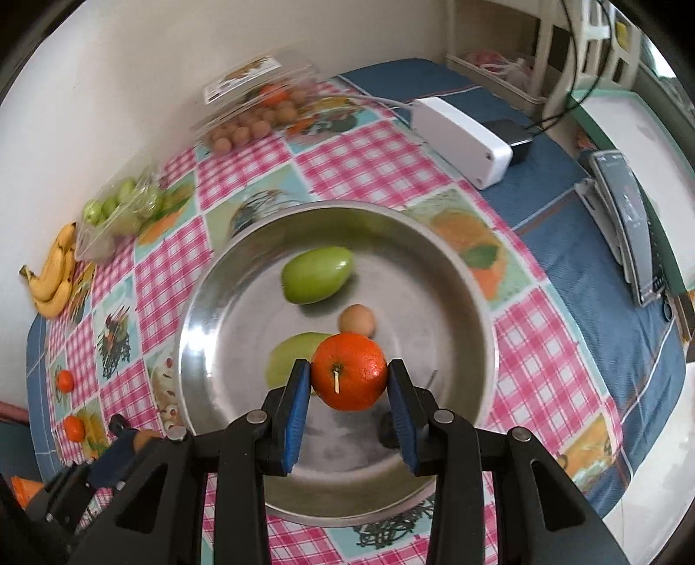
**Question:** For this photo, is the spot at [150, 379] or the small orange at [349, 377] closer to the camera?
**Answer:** small orange at [349, 377]

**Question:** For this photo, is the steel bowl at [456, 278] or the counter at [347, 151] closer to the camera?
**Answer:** steel bowl

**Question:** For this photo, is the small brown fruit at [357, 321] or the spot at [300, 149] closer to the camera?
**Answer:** small brown fruit at [357, 321]

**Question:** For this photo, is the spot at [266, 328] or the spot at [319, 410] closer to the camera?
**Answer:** spot at [319, 410]

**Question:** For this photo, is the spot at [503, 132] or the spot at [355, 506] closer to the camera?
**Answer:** spot at [355, 506]

